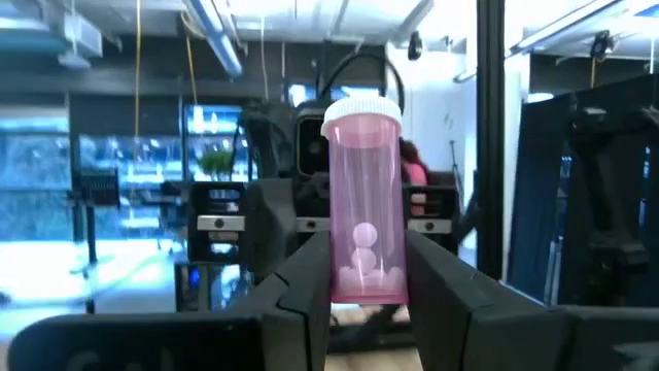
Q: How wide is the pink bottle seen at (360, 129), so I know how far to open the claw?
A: That'd be about 21 mm.
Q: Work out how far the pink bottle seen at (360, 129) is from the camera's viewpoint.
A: It's roughly 103 mm from the lens.
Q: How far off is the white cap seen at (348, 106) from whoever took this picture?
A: The camera is 103 mm from the white cap seen at (348, 106).
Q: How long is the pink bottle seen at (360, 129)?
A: I make the pink bottle seen at (360, 129) about 61 mm.
